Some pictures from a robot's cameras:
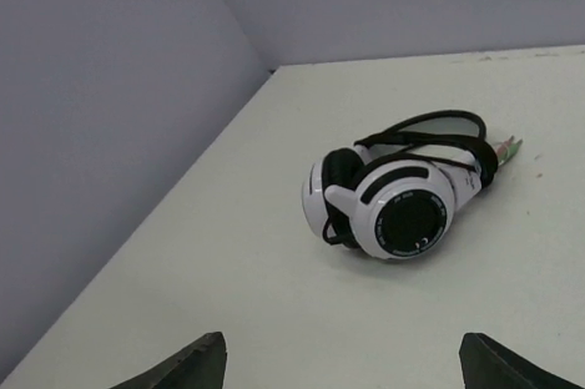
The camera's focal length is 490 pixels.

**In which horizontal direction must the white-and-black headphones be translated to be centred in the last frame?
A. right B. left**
B

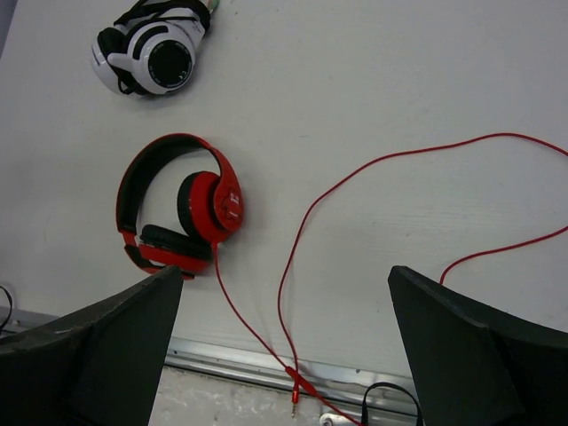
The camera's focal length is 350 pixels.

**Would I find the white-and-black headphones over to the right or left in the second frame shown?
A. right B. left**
B

